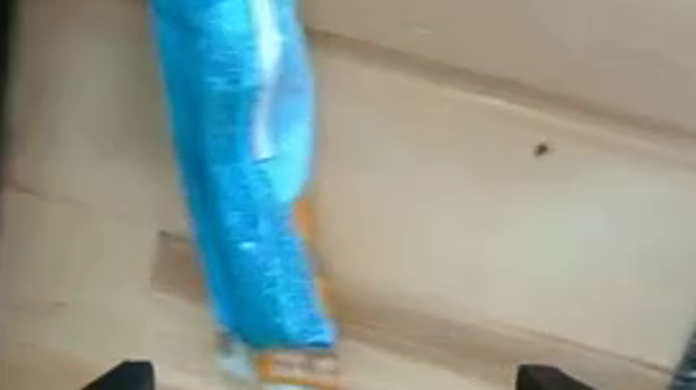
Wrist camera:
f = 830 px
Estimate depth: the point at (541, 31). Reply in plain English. The point at (541, 31) lies at roughly 18.8 cm from the camera.
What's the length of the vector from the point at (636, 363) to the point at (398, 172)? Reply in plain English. The estimated distance from the point at (398, 172) to the point at (636, 363) is 7.4 cm.
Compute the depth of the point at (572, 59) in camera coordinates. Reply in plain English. The camera is separated from the point at (572, 59) by 18.9 cm.
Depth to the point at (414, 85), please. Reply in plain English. The point at (414, 85) is at a depth of 19.3 cm.
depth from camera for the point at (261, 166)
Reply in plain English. The estimated depth of the point at (261, 166) from the camera is 17.8 cm.
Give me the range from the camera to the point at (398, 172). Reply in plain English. The distance between the lens and the point at (398, 172) is 19.9 cm.
